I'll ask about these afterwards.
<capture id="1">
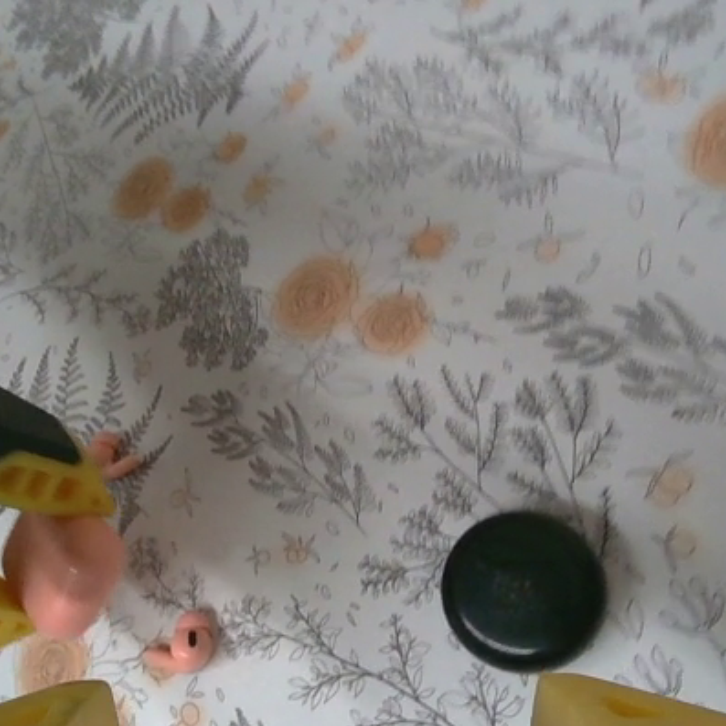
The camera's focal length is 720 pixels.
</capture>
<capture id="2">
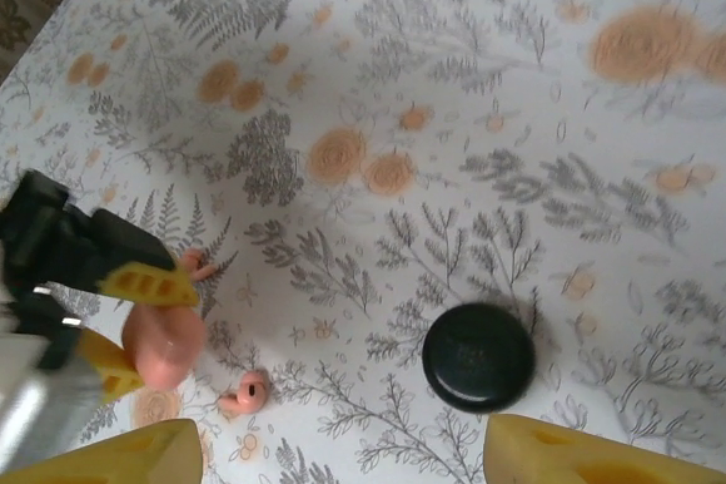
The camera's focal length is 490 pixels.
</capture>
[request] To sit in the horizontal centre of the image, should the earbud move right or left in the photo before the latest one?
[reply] Right.
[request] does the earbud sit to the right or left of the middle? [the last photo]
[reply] Left.
